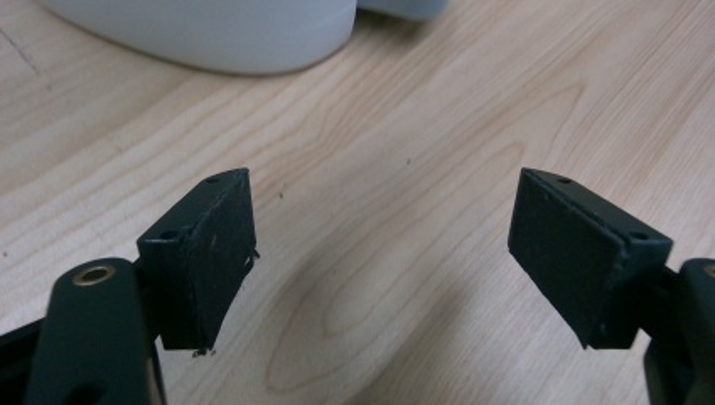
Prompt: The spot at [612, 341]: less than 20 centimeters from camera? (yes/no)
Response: Yes.

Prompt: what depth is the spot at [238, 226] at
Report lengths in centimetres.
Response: The scene depth at the spot at [238, 226] is 9.3 centimeters.

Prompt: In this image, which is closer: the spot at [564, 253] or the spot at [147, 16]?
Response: Depth-wise, of the spot at [564, 253] and the spot at [147, 16], the nearer is the spot at [564, 253].

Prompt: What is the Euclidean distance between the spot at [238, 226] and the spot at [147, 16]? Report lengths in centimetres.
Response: In the real scene, the spot at [238, 226] and the spot at [147, 16] are separated by 10.4 centimeters, point to point.

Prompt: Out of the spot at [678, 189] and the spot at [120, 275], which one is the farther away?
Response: Between the spot at [678, 189] and the spot at [120, 275], the more distant from the lens is the spot at [678, 189].

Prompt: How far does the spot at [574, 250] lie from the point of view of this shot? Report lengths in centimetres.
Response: The distance between the lens and the spot at [574, 250] is 8.0 centimeters.

